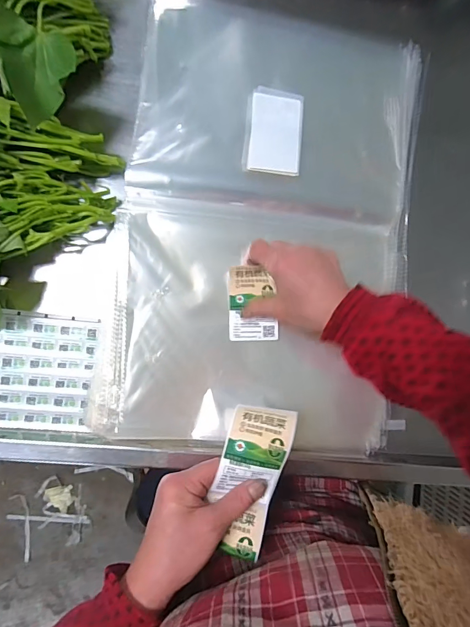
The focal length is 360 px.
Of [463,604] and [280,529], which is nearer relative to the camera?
[463,604]

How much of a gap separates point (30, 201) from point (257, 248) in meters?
0.223

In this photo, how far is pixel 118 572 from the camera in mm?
282

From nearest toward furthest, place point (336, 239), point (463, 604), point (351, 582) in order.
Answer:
point (463, 604), point (351, 582), point (336, 239)

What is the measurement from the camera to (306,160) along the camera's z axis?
41.4 cm

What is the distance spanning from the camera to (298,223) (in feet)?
1.365

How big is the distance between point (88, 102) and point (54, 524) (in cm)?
116.5

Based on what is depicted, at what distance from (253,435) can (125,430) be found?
5.82 inches

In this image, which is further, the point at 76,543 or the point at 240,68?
the point at 76,543

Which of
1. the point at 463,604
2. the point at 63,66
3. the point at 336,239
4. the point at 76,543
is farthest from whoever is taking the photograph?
the point at 76,543

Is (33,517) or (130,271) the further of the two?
(33,517)

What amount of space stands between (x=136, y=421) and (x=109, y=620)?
0.169m

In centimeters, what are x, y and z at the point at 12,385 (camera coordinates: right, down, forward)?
(-24.2, 8.0, 39.4)

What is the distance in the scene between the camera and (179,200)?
41.0 cm

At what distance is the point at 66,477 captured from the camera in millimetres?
1100

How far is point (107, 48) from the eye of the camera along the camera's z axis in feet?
1.373

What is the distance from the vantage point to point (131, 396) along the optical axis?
0.385 metres

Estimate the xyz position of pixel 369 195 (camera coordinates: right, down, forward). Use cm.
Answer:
(15.5, -13.5, 41.6)

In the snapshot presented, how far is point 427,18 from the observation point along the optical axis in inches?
18.93

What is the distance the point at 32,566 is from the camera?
106.2 cm

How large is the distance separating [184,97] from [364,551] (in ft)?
1.571

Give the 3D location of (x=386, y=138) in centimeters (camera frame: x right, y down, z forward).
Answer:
(17.8, -20.5, 42.8)

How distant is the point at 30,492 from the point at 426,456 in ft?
3.748
